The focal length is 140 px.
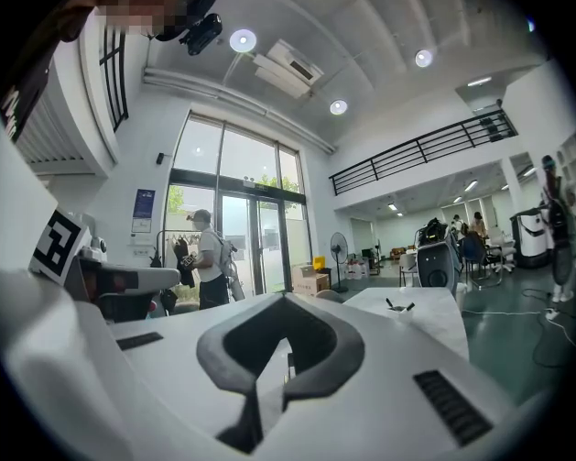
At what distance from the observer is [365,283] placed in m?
3.346

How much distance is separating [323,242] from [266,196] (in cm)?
204.3

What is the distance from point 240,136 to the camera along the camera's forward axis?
315.5 centimetres

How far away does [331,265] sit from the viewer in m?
3.959

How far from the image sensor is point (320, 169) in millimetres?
4594

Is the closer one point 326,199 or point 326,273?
point 326,273

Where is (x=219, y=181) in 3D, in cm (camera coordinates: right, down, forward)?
(-139.2, -98.0, 254.4)

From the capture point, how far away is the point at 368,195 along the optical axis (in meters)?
3.703

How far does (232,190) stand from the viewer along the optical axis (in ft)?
8.876

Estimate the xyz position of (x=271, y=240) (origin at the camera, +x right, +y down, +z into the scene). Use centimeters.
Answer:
(-38.2, 23.4, 318.5)

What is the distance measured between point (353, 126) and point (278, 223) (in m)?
4.336

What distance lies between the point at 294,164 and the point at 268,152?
1040 mm

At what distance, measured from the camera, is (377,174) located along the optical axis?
3548 millimetres

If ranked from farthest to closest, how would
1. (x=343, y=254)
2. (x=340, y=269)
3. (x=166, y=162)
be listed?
(x=340, y=269) → (x=343, y=254) → (x=166, y=162)

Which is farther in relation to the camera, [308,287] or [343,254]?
[343,254]

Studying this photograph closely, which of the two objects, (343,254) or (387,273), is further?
(387,273)

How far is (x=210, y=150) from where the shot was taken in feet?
8.406

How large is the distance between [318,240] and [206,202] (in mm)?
2900

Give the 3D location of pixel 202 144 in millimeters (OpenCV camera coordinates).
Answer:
(-1881, -1893, 2465)

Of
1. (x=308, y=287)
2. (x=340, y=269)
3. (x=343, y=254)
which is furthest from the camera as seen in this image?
(x=340, y=269)

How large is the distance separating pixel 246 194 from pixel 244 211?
388mm

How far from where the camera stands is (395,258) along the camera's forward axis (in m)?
5.844

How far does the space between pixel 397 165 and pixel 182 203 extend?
5.203 m
